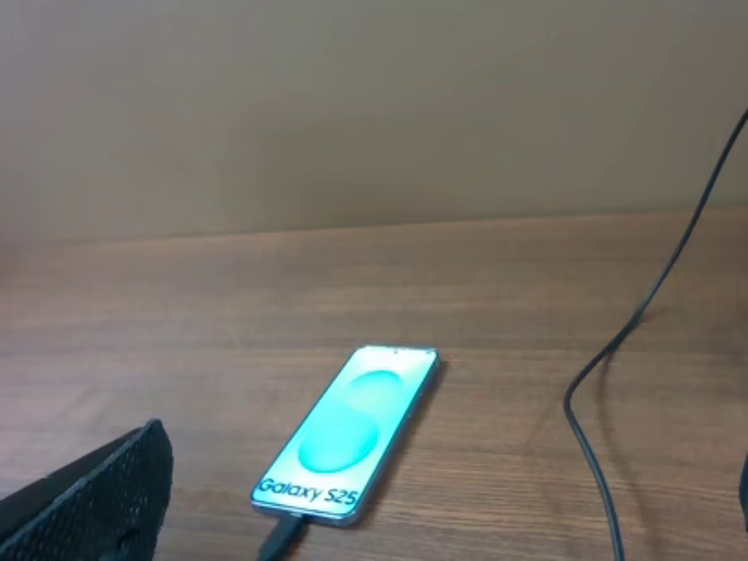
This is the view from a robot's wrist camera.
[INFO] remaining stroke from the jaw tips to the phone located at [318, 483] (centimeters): 17.3
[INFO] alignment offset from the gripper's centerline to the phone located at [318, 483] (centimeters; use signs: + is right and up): -7.8, -19.1
